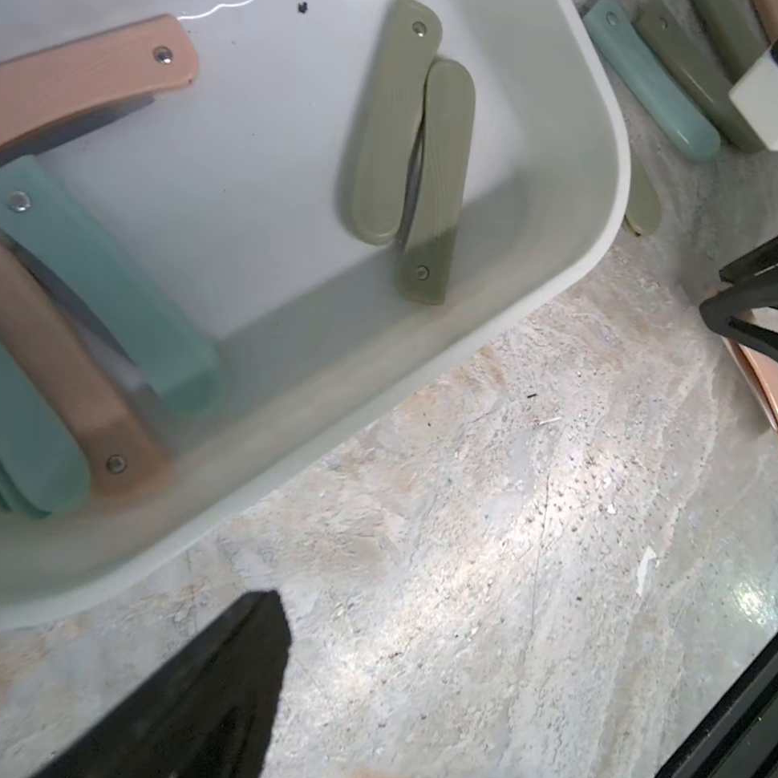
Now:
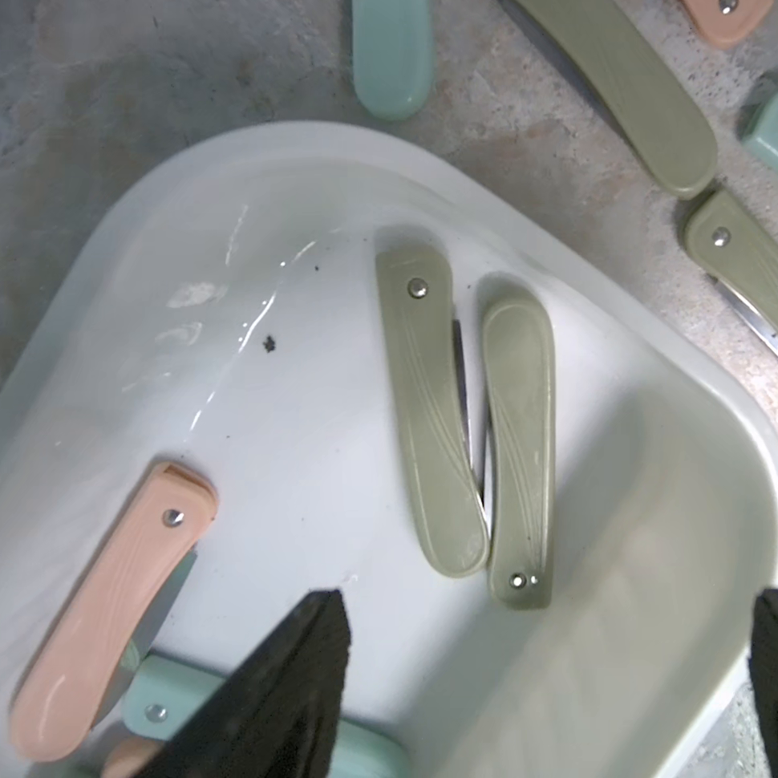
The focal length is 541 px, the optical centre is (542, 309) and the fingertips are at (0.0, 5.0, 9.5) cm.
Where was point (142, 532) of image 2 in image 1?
[129, 48]
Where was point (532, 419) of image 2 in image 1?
[456, 156]
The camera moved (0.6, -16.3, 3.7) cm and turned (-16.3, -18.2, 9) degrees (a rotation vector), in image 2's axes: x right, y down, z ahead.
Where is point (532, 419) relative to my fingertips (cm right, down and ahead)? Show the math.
Match in image 1: (456, 156)
Lens distortion: small
Corrected for the turn = (456, 156) rotated by (16.3, 18.2, -9) degrees = (591, -25)
Parallax in y = -25 - 419 = -444 px
Pixels from centre = -25 - 309 = -334 px
Depth = (focal length * move down - pixels from centre * move ahead) / parallax = (541 * (-16.3) - (-334) * 3.7) / (-444) = (-8818.3 - (-1235.8)) / (-444) = -7582.5 / (-444) = 17.1 cm
Right of the camera ~ -0.3 cm
Down from the camera ~ 3.3 cm
From the fingertips = (right, down, depth) - fingertips = (-0.3, 3.3, 17.1) - (0.0, 5.0, 9.5) = (-0.3, -1.7, 7.6) cm
Between the fingers? no
